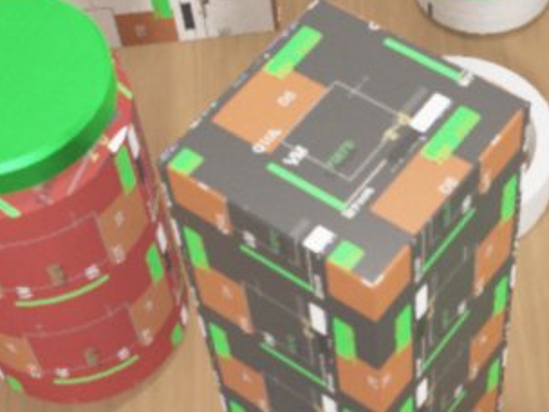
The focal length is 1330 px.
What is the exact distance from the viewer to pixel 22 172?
41.9cm

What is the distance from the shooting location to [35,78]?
43.5 centimetres

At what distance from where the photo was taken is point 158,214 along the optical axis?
493mm

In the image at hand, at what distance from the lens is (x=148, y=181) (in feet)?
1.57

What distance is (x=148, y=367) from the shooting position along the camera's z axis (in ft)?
1.74

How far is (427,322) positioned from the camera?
36.3cm

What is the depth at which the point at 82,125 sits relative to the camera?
1.390 feet
